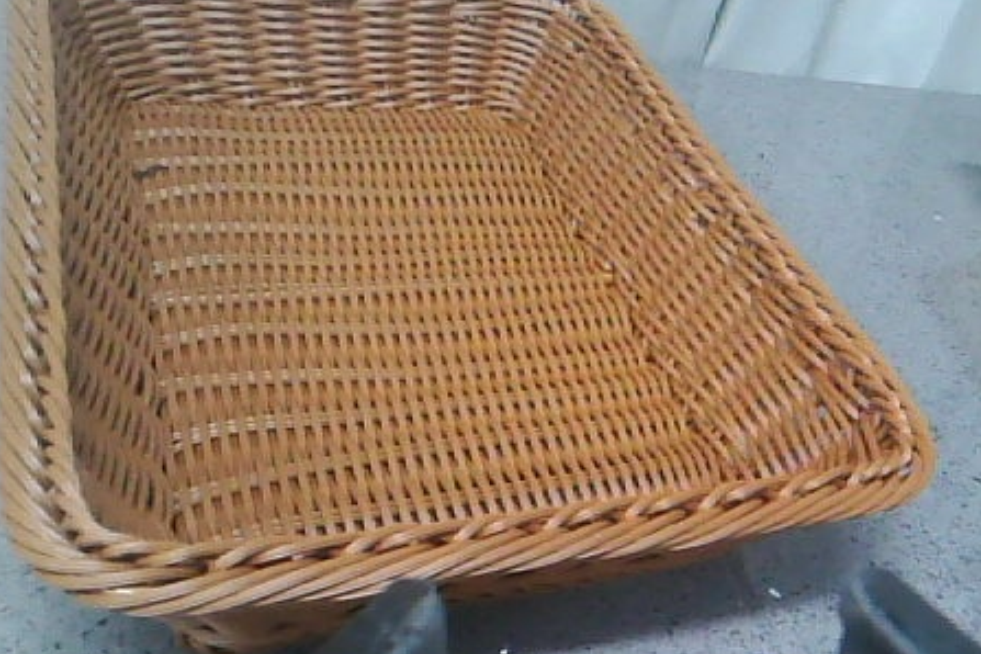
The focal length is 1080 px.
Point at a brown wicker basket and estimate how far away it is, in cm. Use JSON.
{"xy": [387, 284], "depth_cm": 40.2}
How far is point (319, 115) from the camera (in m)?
0.479
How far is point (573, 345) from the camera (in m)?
0.403
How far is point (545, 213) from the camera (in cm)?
46.9
